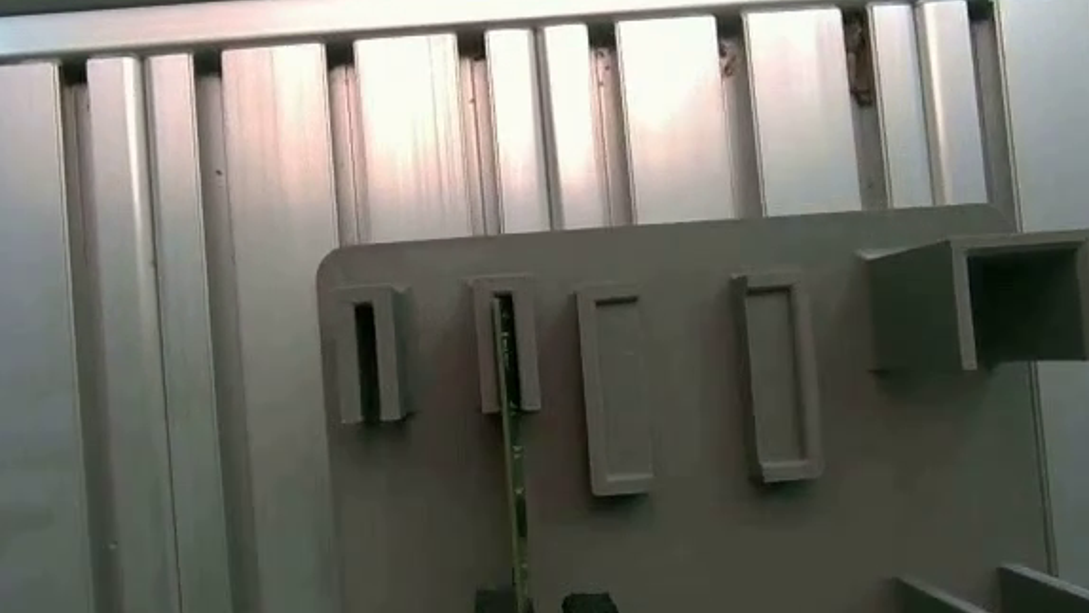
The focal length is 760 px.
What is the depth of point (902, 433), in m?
0.219
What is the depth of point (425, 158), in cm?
22.5
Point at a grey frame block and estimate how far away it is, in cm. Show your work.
Position in the image: (782, 395)
Opposite edges: (769, 273), (788, 481)
Span in pixels = sqrt((788 - 769)**2 + (481 - 273)**2) = 209 px
Real span ~ 5.8 cm
Distance = focal length * real span / span in pixels = 760 * 5.8 / 209 = 21.1 cm
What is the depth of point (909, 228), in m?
0.223
